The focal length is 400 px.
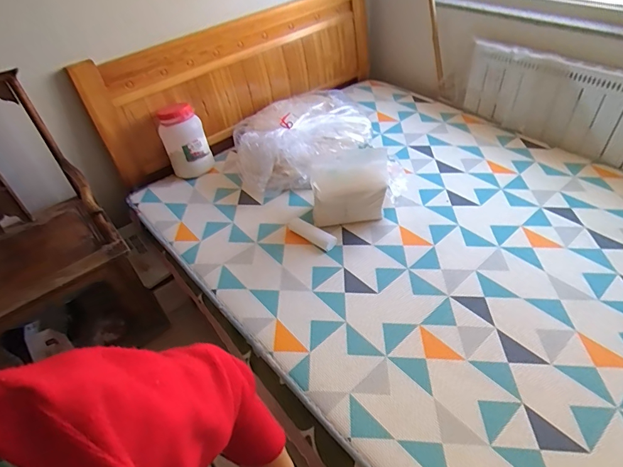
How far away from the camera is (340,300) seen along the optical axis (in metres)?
1.20

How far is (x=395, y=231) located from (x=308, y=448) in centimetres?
74.4

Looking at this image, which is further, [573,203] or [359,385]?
[573,203]

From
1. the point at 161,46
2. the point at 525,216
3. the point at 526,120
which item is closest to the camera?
the point at 525,216

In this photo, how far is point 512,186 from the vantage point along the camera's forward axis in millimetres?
1485

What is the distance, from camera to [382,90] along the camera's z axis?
6.861 feet

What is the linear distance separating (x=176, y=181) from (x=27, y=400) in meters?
1.57

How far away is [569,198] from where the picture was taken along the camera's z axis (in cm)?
142.4

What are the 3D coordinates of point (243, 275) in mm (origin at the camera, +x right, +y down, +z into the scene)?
(-219, 138, 1298)

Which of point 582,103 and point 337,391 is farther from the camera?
point 582,103

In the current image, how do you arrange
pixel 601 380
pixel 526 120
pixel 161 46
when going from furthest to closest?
pixel 526 120, pixel 161 46, pixel 601 380

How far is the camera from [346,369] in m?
1.04

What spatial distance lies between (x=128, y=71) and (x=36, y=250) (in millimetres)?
704

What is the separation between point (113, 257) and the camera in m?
1.31

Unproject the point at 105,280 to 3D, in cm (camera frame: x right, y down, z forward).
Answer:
(-72.4, 16.5, 140.7)

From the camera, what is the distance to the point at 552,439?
0.87 metres

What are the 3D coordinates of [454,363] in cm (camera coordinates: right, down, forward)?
(36.7, 33.3, 102.6)

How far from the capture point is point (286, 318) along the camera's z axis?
3.832ft

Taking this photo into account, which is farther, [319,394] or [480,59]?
[480,59]

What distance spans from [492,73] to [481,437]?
4.889 feet

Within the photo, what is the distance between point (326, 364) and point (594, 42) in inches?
59.59

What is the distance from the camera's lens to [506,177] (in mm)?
1532

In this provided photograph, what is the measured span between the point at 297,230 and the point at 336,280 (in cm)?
26.4
